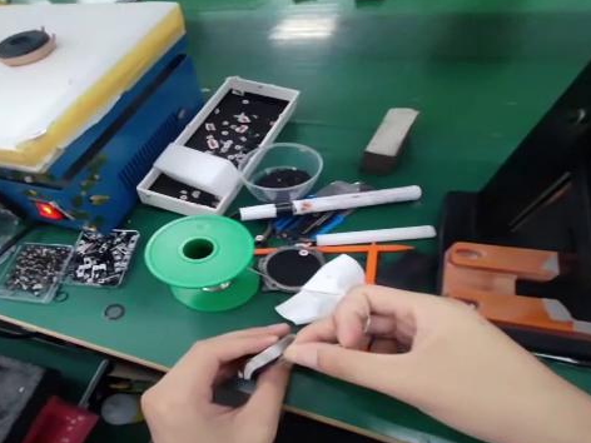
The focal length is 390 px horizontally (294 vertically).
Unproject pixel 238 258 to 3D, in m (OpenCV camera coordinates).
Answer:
(-0.036, 0.031, 0.248)

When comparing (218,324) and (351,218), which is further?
(351,218)

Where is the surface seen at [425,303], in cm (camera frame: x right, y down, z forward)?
(6.3, 5.5, 20.9)

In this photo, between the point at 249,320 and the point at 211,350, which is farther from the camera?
the point at 249,320

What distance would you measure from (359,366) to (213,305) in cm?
13.7

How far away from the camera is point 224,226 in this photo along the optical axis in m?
0.262

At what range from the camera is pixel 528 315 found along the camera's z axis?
262 millimetres

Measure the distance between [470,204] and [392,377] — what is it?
20.5 centimetres

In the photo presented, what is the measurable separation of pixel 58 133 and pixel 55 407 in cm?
44.4

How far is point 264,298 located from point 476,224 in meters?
0.168

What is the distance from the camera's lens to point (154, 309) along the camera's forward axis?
28.6 cm

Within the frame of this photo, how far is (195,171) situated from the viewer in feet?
1.049

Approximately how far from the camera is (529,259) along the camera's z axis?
0.295 metres

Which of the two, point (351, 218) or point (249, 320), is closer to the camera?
point (249, 320)

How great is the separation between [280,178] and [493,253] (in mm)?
173

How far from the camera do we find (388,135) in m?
0.366

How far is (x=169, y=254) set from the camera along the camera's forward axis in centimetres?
24.7

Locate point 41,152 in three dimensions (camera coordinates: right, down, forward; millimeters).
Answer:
(-156, -59, 225)

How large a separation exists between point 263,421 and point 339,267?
0.471 feet

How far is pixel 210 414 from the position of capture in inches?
7.44

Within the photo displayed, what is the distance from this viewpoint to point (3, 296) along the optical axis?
28.8cm
